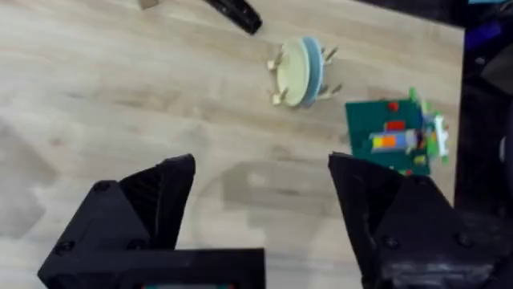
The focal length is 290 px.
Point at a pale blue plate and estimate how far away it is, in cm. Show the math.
Position in the image: (310, 42)
Endpoints: (311, 104), (313, 38)
Apparent size = sqrt((313 - 311)**2 + (104 - 38)**2) = 66 px
Actual size ~ 10.5 cm
Depth = focal length * actual size / apparent size = 290 * 10.5 / 66 = 46.1 cm
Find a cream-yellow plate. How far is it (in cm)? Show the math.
Position in the image: (292, 71)
Endpoints: (292, 39), (292, 105)
Apparent size = 105 - 39 = 66 px
Actual size ~ 11.0 cm
Depth = focal length * actual size / apparent size = 290 * 11.0 / 66 = 48.3 cm
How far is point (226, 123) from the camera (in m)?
0.54
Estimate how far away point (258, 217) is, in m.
0.53
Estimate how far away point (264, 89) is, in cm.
55.8
